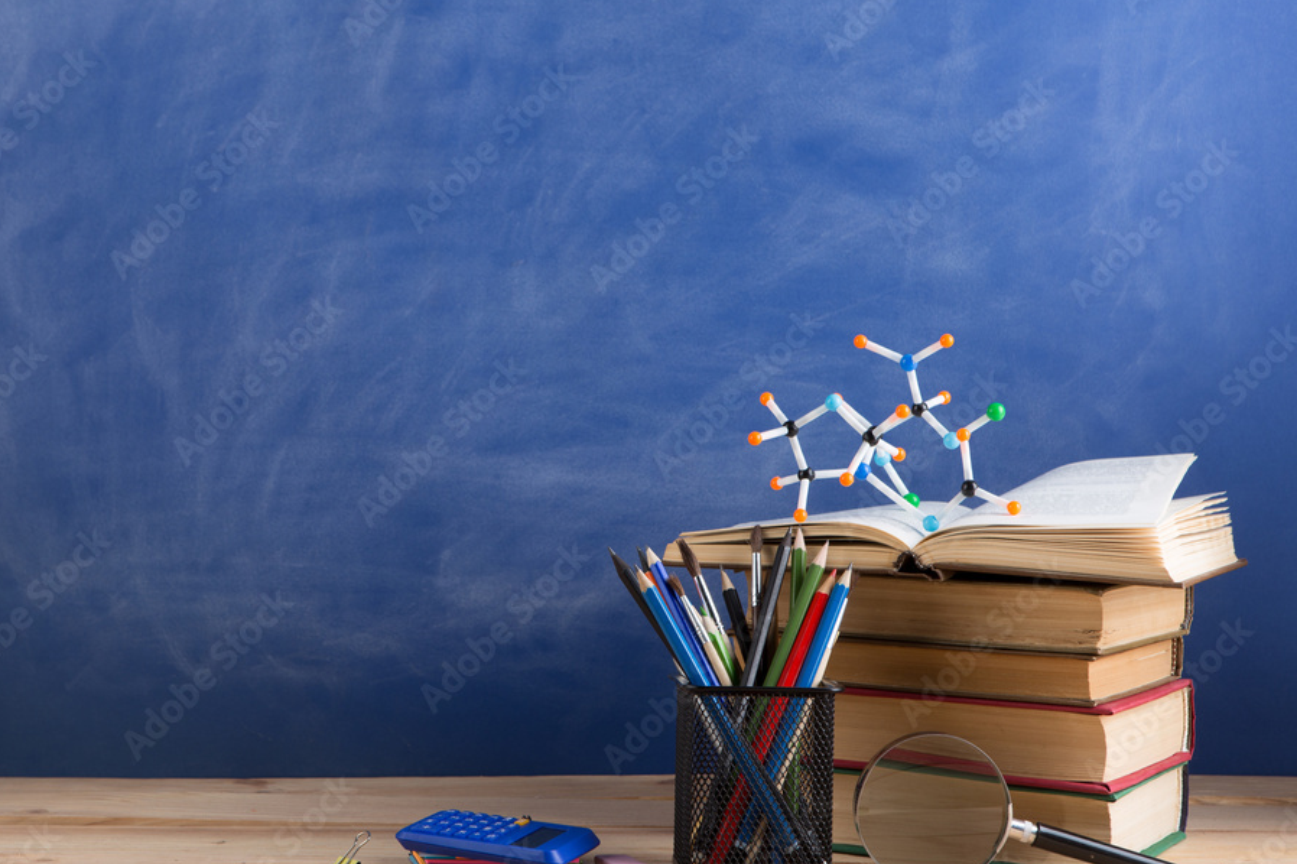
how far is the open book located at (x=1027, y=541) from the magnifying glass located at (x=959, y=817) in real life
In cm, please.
14
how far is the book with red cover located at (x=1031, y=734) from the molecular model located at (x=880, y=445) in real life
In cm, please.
18
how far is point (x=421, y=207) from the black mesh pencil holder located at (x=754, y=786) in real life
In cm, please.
54
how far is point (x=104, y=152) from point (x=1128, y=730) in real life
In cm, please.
79
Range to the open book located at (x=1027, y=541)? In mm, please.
833
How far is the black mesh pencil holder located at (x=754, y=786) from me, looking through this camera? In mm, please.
825
